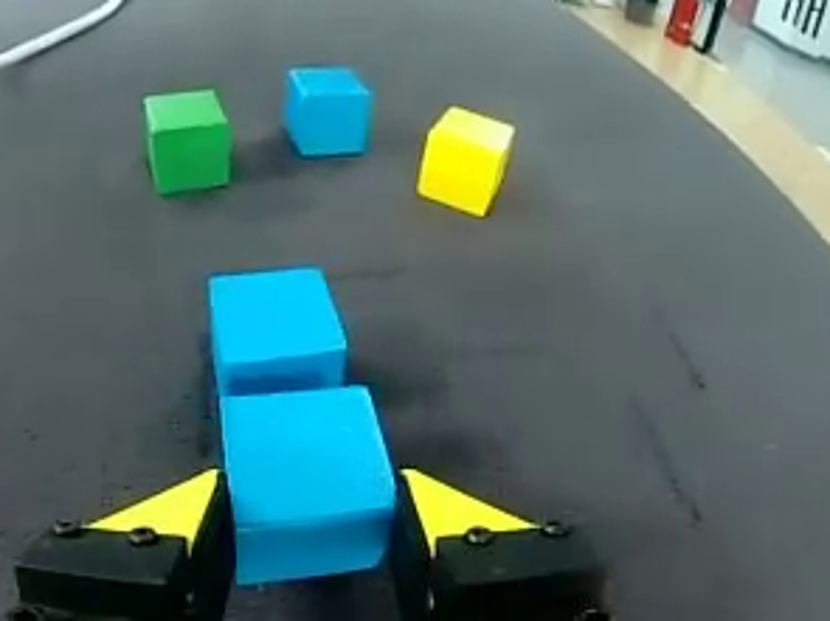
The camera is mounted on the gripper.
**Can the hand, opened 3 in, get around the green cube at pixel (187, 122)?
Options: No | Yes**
Yes

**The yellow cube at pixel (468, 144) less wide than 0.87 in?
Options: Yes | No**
No

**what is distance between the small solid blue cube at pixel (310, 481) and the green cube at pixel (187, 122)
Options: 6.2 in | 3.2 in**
6.2 in

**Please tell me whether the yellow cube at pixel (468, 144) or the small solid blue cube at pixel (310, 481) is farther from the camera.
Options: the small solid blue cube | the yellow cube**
the yellow cube

